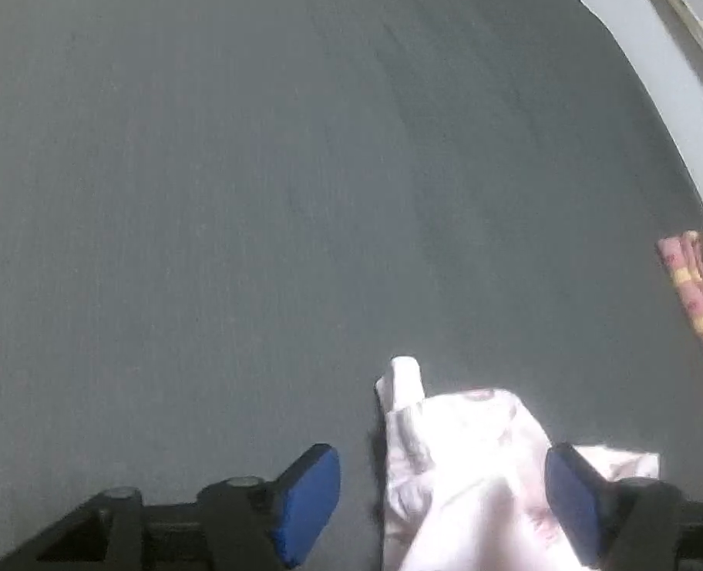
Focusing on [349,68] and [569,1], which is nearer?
[349,68]

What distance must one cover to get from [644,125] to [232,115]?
0.614 meters

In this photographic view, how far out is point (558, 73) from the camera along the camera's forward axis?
525 millimetres

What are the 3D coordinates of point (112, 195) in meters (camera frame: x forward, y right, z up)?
(0.164, -0.074, 0.028)

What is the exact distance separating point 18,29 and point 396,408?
7.42 inches

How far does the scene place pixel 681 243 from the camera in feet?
1.552

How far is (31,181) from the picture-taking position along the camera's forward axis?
0.485 ft

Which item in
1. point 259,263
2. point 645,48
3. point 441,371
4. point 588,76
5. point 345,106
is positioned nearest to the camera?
point 259,263

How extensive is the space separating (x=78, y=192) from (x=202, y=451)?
0.083m

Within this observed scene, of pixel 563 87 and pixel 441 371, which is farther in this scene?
pixel 563 87

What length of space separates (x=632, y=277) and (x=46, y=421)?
1.346 feet

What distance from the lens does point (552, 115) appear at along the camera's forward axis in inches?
17.64

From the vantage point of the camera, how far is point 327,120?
0.250 metres

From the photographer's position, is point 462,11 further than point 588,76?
No

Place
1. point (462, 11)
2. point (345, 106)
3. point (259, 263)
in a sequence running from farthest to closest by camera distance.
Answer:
1. point (462, 11)
2. point (345, 106)
3. point (259, 263)

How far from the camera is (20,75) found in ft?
0.516

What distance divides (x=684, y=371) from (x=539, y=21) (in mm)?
418

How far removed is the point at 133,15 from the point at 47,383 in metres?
0.148

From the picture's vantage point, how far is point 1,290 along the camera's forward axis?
130 millimetres

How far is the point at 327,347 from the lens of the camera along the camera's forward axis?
7.58 inches

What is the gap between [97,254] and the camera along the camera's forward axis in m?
0.153

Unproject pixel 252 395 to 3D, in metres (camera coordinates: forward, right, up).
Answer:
(0.166, -0.030, -0.032)

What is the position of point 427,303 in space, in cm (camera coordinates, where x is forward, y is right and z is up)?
(23.6, 3.1, -0.8)
